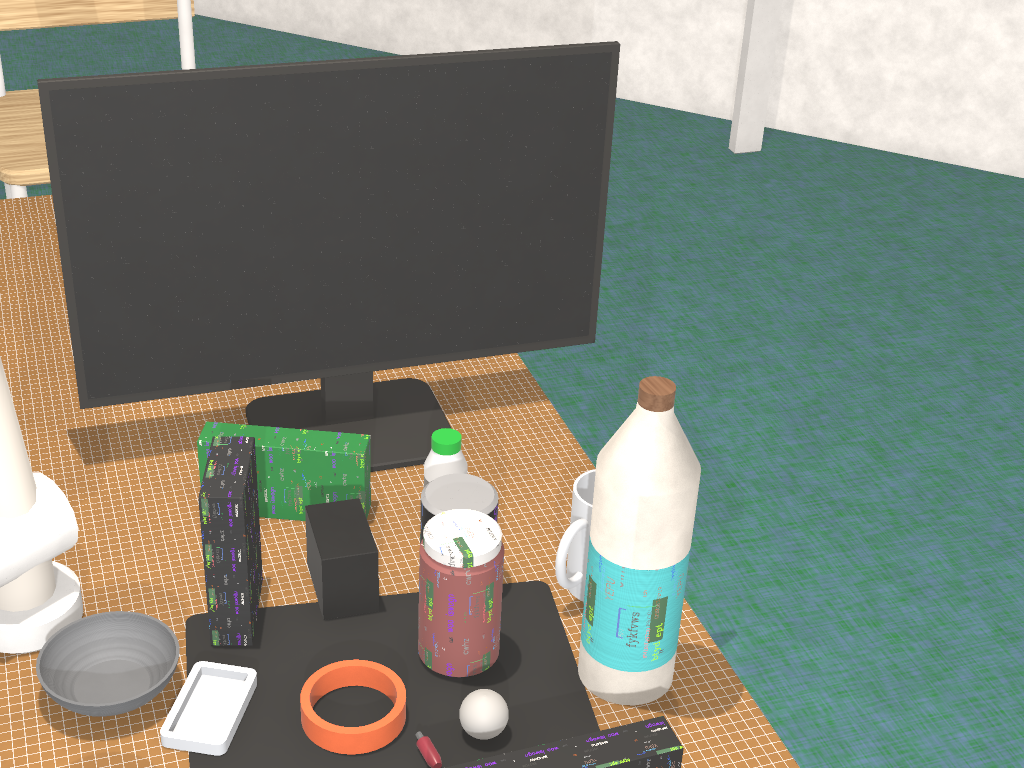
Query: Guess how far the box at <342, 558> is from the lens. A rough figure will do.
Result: 1.4 m.
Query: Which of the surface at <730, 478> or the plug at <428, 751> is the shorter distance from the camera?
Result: The plug at <428, 751>.
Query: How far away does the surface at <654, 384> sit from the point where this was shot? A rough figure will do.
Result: 1.2 m.
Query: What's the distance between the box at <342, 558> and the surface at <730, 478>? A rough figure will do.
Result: 1.5 m.
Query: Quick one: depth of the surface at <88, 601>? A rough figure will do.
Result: 1.4 m.
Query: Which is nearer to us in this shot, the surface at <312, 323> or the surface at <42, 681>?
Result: The surface at <42, 681>.
